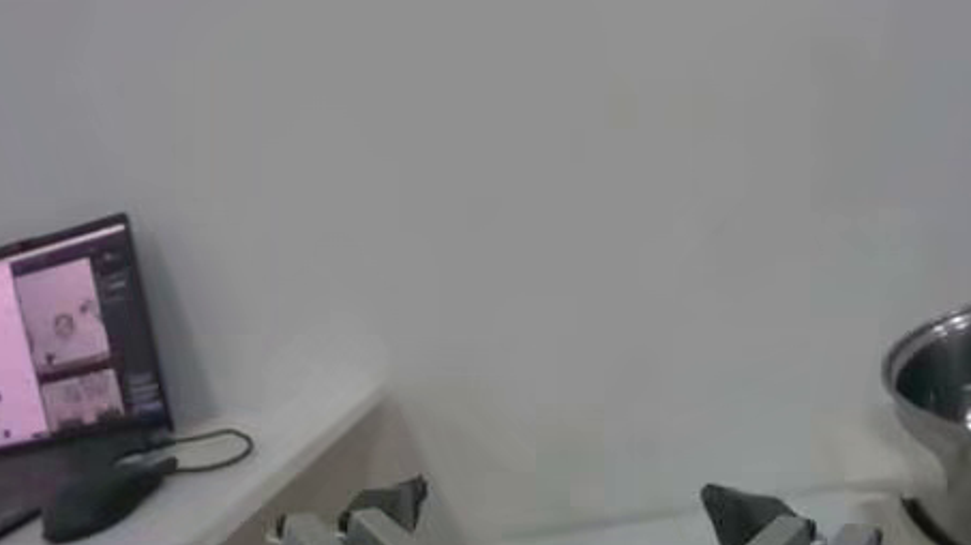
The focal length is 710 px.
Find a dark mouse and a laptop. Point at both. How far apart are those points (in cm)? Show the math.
Dark mouse: pixel (99, 498), depth ≈ 55.0 cm
Laptop: pixel (28, 335), depth ≈ 84.0 cm
Gap across the image ≈ 29.3 cm
Depth gap = 84.0 − 55.0 = 29.0 cm
Straight-line distance = √(gap across the image² + depth gap²) = √(29.3² + 29.0²) = 41.2 cm
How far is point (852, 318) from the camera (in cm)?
69.9
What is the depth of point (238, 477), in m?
0.58
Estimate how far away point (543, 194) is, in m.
0.73
